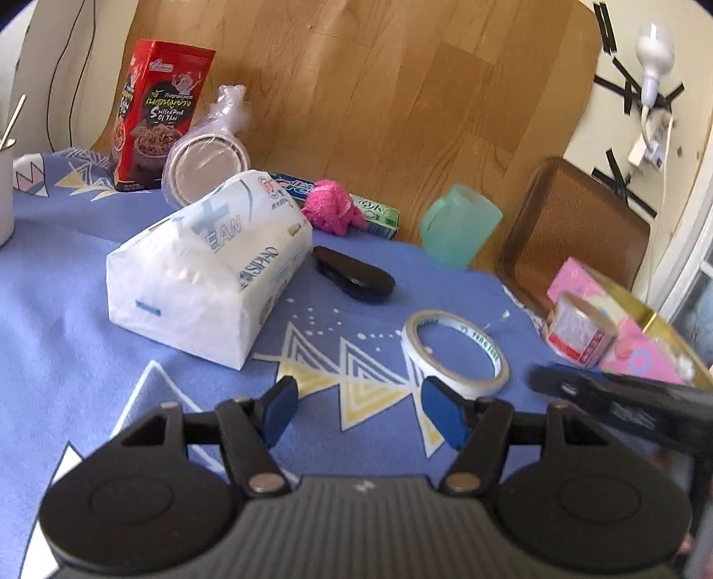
(1) Determine whether point x=567, y=171 is positioned farther from the camera than the blue patterned tablecloth @ x=80, y=356.
Solution: yes
(2) how far is it the blue patterned tablecloth @ x=80, y=356 to the white soft tissue pack @ x=210, y=267
Report lengths in centimeters.
Solution: roughly 8.2 centimeters
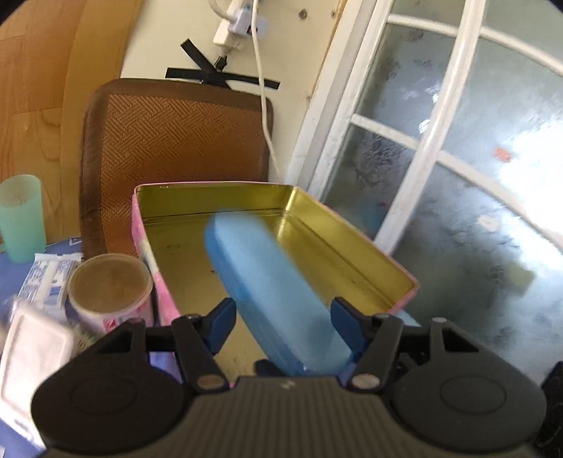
(3) Determine whether point x=403, y=126 is positioned farther from the camera than the frosted white-framed door @ x=439, y=140.
Solution: yes
(4) how far is it the paper cup @ x=108, y=292 to the frosted white-framed door @ x=439, y=140
Report lengths in centimeters.
Solution: roughly 48.1 centimeters
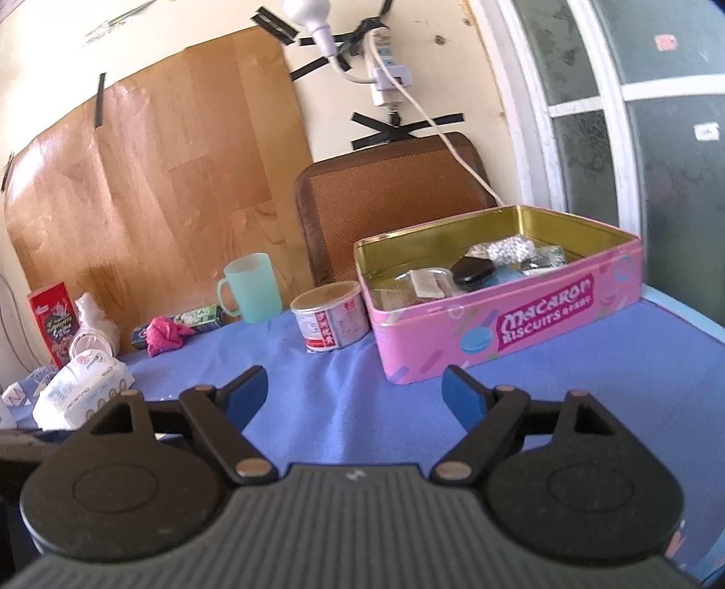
(5) Determine whether the open pink biscuit tin @ x=499, y=313 is positioned farther from the camera than point x=415, y=213.
Solution: no
(6) how far is it the open pink biscuit tin @ x=499, y=313 to point x=71, y=191
Report lengths in centimeters.
Solution: roughly 75.6 centimeters
